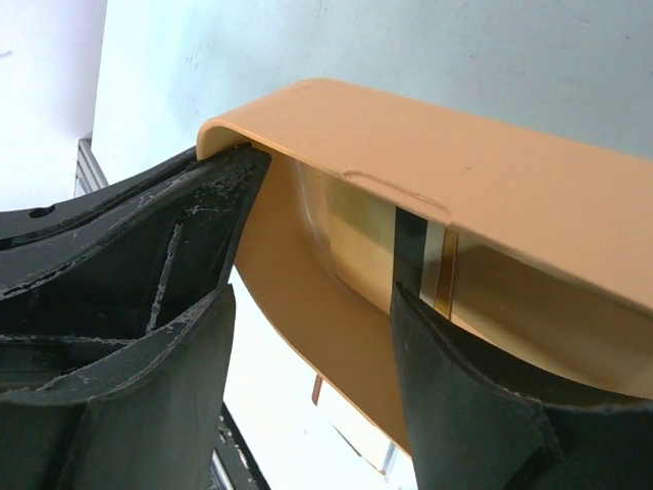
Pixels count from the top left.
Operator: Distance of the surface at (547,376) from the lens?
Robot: about 7.9 cm
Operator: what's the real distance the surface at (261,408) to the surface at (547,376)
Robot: about 33.6 cm
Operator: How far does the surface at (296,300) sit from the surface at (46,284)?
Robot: about 9.6 cm
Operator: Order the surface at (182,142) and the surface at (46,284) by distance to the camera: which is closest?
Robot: the surface at (46,284)
